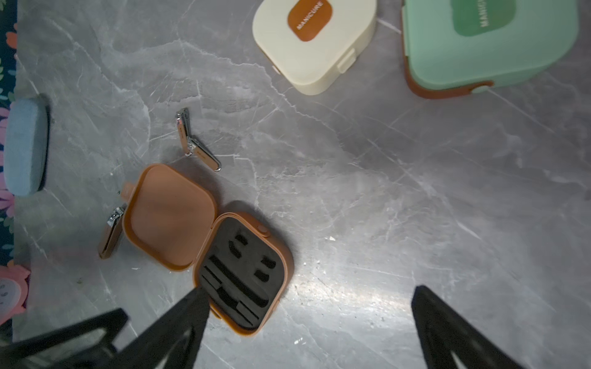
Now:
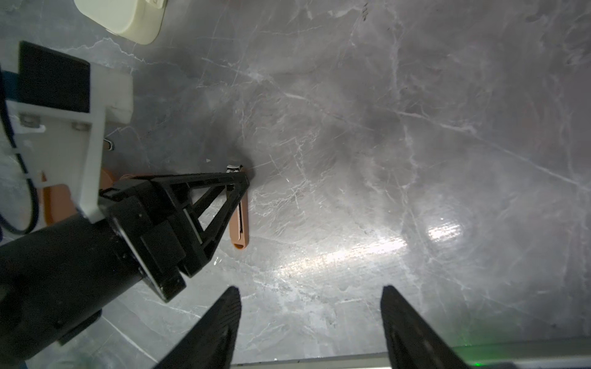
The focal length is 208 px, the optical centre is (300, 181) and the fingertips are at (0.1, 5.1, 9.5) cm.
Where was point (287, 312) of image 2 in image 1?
out of view
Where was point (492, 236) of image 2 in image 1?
out of view
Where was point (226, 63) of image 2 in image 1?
[395, 158]
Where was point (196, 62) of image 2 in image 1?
[359, 140]
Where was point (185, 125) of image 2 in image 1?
[318, 191]
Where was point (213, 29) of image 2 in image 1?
[394, 119]
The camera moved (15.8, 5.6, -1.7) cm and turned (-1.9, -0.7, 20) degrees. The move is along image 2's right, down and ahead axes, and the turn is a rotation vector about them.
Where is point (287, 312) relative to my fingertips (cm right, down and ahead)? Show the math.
Same point in image 1: out of view, so can't triangulate
Estimated depth ≈ 22.9 cm
Right of the camera ≈ -1.5 cm
Down from the camera ≈ 13.6 cm
From the fingertips = (right, down, depth) − fingertips = (-1.5, 13.6, 22.9) − (0.1, 5.1, 9.5) = (-1.6, 8.5, 13.4) cm
Between the fingers? no
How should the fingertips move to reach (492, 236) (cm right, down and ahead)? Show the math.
Same point in image 1: out of view, so can't triangulate
Estimated depth ≈ 16.1 cm
Right of the camera ≈ 14.9 cm
Down from the camera ≈ 4.0 cm
From the fingertips = (right, down, depth) − fingertips = (14.9, 4.0, 16.1) − (0.1, 5.1, 9.5) = (14.8, -1.1, 6.6) cm
Between the fingers? no
